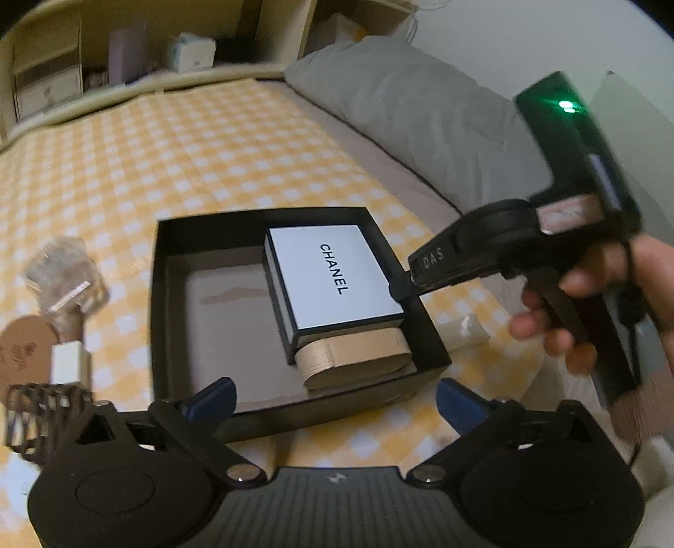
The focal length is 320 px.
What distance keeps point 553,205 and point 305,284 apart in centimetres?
18.4

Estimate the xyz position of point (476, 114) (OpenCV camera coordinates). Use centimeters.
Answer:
(26.7, -36.3, 47.0)

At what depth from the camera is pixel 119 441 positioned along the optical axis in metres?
0.064

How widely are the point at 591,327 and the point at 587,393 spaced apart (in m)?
0.321

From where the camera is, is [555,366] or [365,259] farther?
[555,366]

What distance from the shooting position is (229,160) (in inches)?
15.46

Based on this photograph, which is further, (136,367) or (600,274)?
(136,367)

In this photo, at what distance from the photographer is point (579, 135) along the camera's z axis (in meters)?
0.087

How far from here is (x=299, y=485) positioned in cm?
5.7

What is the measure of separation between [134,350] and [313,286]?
0.167m

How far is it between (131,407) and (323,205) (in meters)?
0.314

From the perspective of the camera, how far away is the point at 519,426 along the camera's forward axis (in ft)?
0.258

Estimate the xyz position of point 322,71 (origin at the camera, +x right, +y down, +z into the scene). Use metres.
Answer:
(-0.028, -0.499, 0.531)

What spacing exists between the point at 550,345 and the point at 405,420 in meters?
0.142

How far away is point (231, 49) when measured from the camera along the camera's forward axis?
586 millimetres

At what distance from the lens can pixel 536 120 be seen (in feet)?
0.338

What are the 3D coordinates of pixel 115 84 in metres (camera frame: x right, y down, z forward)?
(-0.484, -0.488, 0.423)

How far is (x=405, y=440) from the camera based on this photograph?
0.771 feet

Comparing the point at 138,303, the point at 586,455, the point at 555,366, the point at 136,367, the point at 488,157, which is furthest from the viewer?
the point at 488,157

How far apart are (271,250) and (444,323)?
0.191 meters

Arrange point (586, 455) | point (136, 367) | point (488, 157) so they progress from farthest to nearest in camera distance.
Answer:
1. point (488, 157)
2. point (136, 367)
3. point (586, 455)

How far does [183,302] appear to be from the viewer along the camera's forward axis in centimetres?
26.5

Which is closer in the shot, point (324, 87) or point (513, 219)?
point (513, 219)
